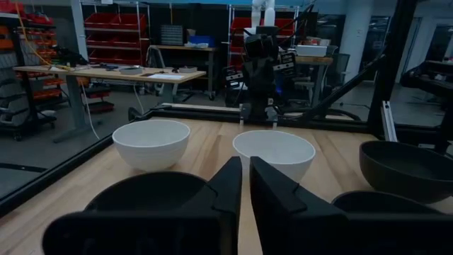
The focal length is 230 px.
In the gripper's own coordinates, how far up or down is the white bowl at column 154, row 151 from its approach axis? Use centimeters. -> Move 11.6 centimeters down.
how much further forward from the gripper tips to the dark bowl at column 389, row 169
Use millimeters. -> 222 millimeters in the pointing direction.
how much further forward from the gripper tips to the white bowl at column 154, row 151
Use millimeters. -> 262 millimeters in the pointing direction.
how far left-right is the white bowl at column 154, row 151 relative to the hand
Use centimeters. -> Roughly 13.8 centimeters left.
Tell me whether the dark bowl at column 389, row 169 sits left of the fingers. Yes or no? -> No
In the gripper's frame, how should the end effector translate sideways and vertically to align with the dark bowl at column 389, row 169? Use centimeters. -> Go 24.6 centimeters right and 12.8 centimeters down.
